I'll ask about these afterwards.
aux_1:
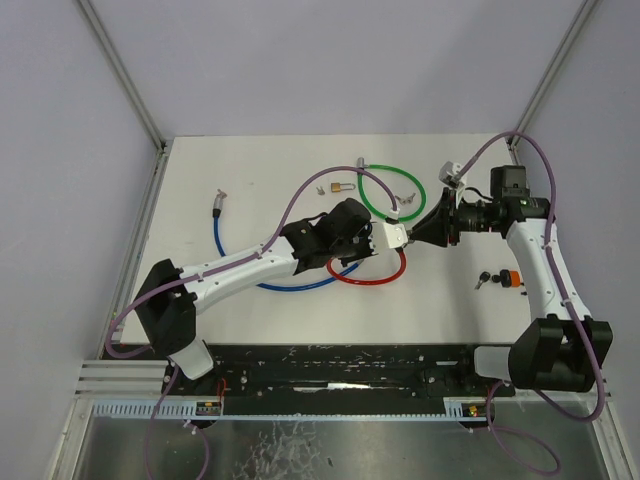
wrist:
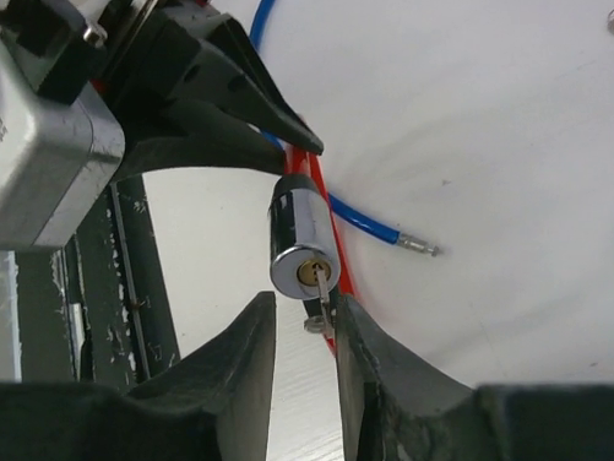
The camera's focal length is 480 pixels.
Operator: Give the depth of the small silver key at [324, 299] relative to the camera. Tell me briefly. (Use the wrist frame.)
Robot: About 16.9 cm from the camera.
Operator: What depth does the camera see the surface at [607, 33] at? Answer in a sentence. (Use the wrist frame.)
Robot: Its depth is about 40.5 cm.
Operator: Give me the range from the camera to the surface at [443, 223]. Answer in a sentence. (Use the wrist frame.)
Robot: It's 38.6 cm away.
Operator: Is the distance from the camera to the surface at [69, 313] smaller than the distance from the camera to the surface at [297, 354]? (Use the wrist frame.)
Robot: no
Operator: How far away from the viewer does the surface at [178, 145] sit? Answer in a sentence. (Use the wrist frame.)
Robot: The surface at [178, 145] sits about 19.0 cm away.
